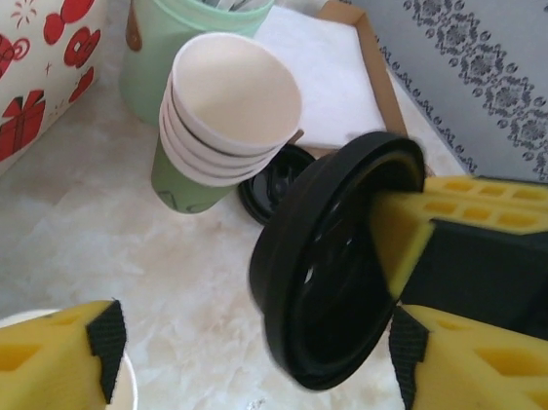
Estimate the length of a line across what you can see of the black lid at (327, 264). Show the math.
Real size ≈ 7.7 cm
Edges: (300, 383), (356, 139)
Apparent size = √((356 - 300)² + (383 - 139)²) = 250 px
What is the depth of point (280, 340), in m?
0.107
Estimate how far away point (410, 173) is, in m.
0.141
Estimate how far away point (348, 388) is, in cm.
34.8
